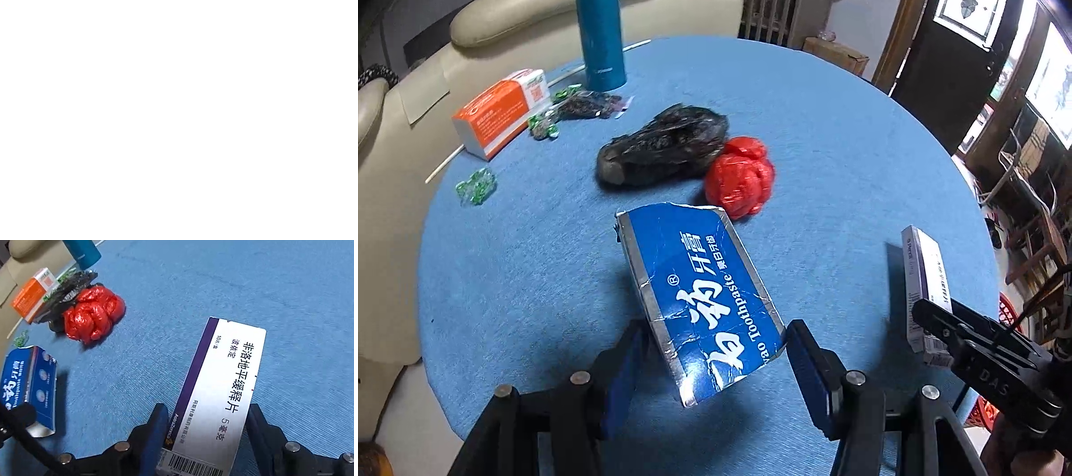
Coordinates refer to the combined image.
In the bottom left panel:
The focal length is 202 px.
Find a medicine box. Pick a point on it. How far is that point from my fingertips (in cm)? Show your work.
Where the fingertips would meet: at (206, 410), depth ~ 12.9 cm
Medicine box: at (217, 402), depth ~ 10.7 cm
Forward = object depth - fingertip depth = 10.7 - 12.9 = -2.2 cm
Right of the fingertips ~ 0.6 cm
Down from the fingertips ~ -1.1 cm
Straight-line distance = sqrt(forward**2 + right**2 + down**2) = sqrt((-2.2)**2 + 0.6**2 + (-1.1)**2) = 2.5 cm
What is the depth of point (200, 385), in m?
0.114
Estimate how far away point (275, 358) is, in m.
0.155
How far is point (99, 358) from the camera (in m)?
0.206
